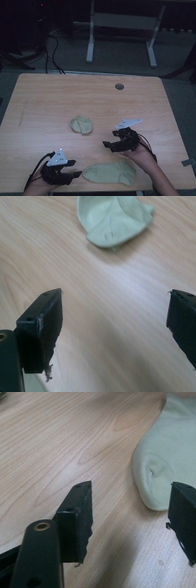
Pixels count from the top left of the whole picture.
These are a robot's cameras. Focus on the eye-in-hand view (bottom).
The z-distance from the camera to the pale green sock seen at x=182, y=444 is 17.9 cm.
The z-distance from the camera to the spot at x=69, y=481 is 14.4 cm.
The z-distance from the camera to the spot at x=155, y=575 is 11.4 cm.
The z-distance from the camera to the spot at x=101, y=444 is 17.0 cm.
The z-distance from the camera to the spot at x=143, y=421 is 19.8 cm.
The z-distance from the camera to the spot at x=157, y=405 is 22.0 cm.
